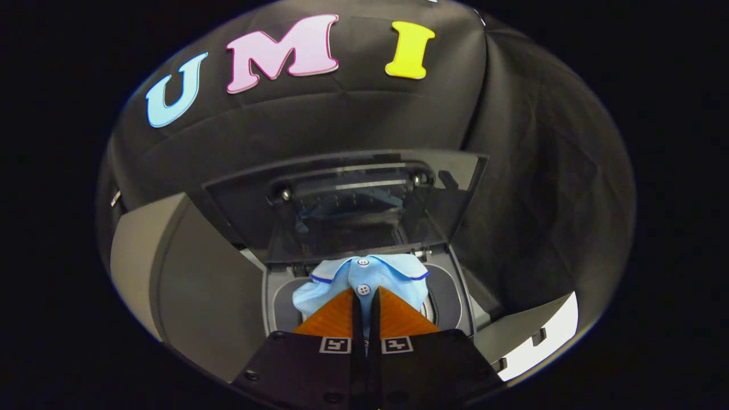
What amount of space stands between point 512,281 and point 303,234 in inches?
39.65

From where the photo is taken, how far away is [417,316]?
3.59 inches

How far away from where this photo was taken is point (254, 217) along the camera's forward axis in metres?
0.217

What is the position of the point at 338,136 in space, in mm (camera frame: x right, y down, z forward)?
(-111, -318, 627)

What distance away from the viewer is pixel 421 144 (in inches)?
29.03

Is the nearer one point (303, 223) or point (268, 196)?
point (268, 196)

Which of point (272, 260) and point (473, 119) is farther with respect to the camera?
point (473, 119)

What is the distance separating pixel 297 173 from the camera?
18.5cm

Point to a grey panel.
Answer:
[171, 267]

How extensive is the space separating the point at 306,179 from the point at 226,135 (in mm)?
581

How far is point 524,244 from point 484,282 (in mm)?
407

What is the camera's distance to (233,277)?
0.232m

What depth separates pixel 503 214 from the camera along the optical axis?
0.695 m

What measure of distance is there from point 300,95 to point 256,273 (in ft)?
1.935

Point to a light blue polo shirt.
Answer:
[364, 279]

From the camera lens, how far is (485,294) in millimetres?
848

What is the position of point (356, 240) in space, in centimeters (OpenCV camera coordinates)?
(-2.0, 4.9, 28.8)

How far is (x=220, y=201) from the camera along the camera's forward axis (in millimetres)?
184

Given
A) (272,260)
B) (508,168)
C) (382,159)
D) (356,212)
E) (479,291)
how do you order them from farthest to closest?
(479,291) → (508,168) → (272,260) → (356,212) → (382,159)
